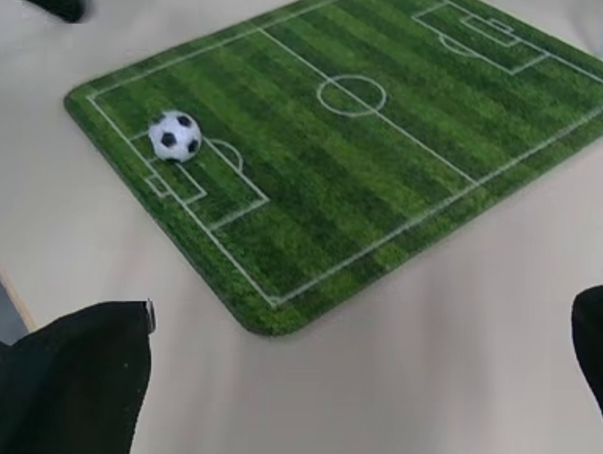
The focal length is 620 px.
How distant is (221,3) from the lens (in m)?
0.393

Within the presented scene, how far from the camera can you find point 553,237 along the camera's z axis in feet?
0.781

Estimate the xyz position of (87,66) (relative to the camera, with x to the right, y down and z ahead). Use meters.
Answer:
(-0.116, -0.087, 0.353)

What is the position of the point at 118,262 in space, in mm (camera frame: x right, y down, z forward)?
(-71, 14, 248)

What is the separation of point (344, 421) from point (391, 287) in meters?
0.056

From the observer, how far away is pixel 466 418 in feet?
0.619

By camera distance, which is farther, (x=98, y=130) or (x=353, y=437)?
(x=98, y=130)

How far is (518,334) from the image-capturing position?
8.19 inches

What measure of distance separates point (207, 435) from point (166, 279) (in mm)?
69

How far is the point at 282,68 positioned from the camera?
1.100 ft

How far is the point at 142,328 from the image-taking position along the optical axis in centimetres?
9.0

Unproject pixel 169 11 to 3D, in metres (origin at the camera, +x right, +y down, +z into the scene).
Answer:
(-0.079, -0.129, 0.391)

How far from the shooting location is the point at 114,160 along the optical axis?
291mm

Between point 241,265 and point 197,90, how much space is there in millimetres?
124

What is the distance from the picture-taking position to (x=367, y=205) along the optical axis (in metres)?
0.257

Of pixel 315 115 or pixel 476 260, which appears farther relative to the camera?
pixel 315 115

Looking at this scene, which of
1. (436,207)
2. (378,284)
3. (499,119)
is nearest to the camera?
(378,284)

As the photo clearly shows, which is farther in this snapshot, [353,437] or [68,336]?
[353,437]

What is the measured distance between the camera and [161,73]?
1.114 ft

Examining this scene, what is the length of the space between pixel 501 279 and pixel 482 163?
0.065 meters

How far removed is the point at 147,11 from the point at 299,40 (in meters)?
0.104

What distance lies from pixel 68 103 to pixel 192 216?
11.4 cm

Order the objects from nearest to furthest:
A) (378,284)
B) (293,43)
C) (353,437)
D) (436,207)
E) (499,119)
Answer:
(353,437) → (378,284) → (436,207) → (499,119) → (293,43)
